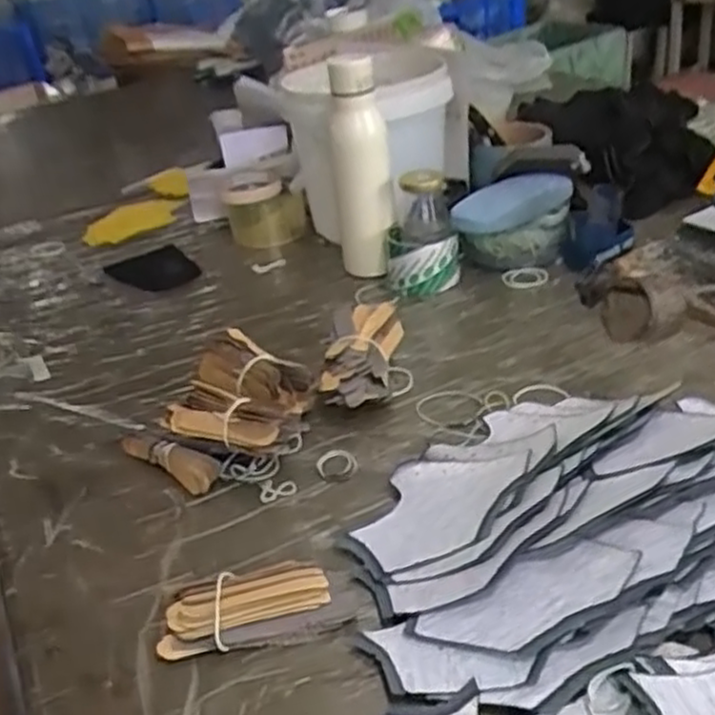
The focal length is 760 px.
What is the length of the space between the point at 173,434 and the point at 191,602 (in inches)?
6.67

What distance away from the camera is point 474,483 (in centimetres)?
54.1

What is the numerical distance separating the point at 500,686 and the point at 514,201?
0.55 meters

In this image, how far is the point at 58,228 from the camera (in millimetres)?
1098

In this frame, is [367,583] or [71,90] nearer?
[367,583]

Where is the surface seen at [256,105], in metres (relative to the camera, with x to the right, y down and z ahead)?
(-0.151, -0.379, 1.143)

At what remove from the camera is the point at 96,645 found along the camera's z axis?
1.561 feet

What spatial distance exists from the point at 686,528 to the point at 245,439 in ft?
1.04

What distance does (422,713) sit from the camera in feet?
1.35

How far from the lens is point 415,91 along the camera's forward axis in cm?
86.4

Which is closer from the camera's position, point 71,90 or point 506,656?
point 506,656

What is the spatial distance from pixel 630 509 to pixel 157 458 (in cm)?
36.5

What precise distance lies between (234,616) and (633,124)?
819 millimetres

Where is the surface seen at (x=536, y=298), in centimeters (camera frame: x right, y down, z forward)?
(19.1, -6.3, 81.2)

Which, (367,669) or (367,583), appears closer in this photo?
(367,669)

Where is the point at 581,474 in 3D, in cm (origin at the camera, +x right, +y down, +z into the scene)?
(15.1, 7.9, 51.2)

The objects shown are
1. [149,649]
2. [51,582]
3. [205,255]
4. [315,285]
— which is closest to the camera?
[149,649]

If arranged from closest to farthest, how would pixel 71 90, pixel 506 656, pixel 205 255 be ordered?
pixel 506 656 → pixel 205 255 → pixel 71 90

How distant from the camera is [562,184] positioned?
0.85m

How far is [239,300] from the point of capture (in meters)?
0.89

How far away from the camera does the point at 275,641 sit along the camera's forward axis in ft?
1.52

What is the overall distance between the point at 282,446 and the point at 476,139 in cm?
50.8

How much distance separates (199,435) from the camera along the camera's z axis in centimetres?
61.0
